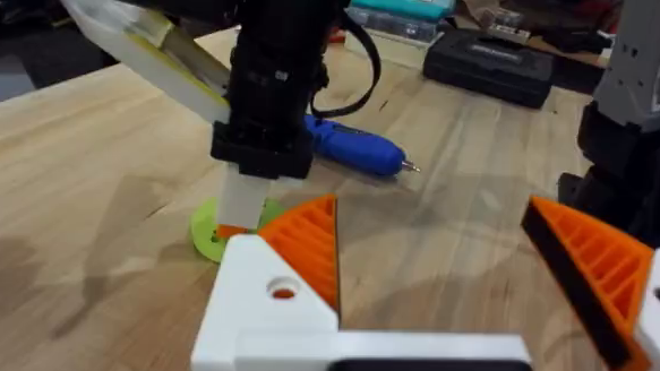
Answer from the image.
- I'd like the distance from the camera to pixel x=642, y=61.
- Around 0.325 m.
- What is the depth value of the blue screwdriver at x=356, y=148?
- About 0.496 m from the camera.
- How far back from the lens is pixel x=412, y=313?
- Approximately 0.344 m.
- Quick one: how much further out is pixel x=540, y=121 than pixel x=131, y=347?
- Pixel x=540, y=121 is farther by 0.413 m.
